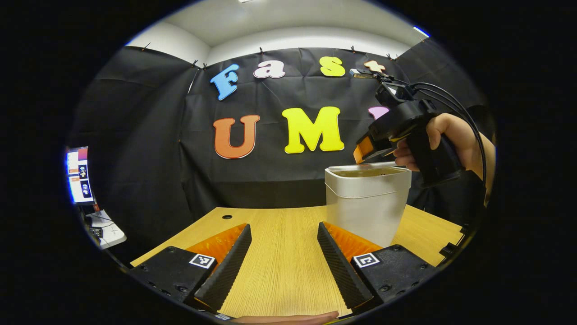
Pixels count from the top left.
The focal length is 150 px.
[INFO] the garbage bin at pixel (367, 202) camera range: 23.1 cm.
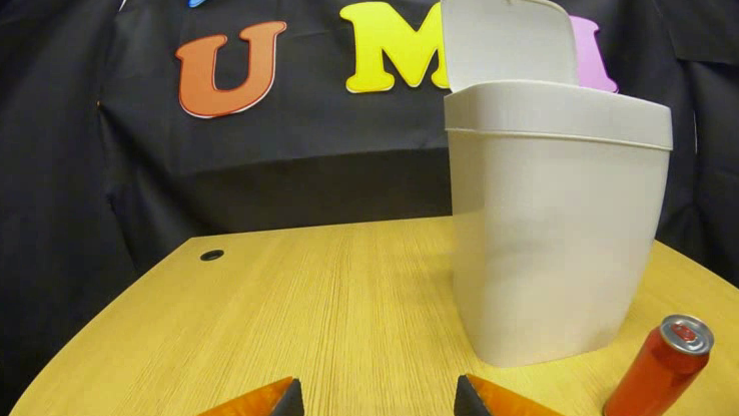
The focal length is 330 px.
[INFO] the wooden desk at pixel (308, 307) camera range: 37.5 cm.
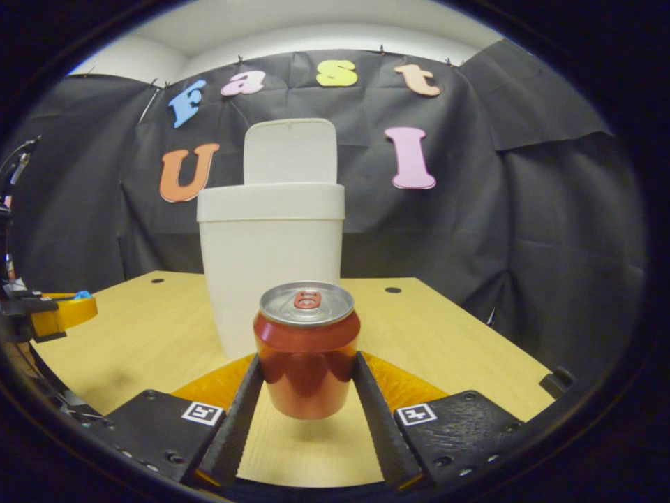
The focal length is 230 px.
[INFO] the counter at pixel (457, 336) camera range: 38.5 cm.
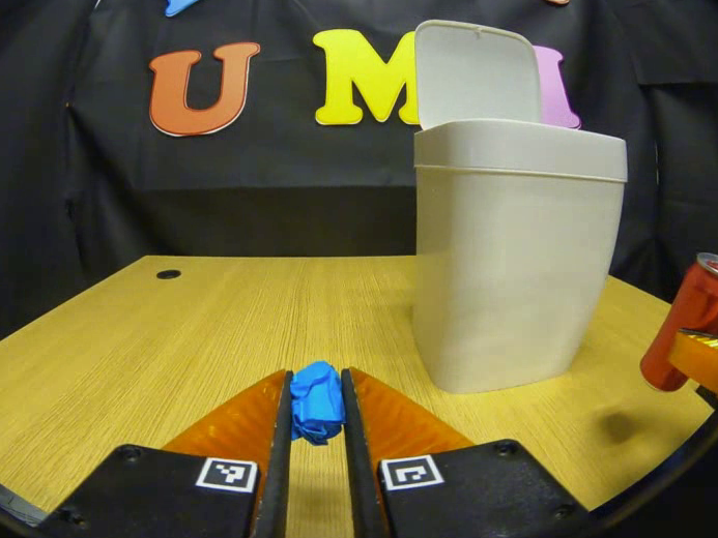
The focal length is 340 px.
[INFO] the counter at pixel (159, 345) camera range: 33.5 cm.
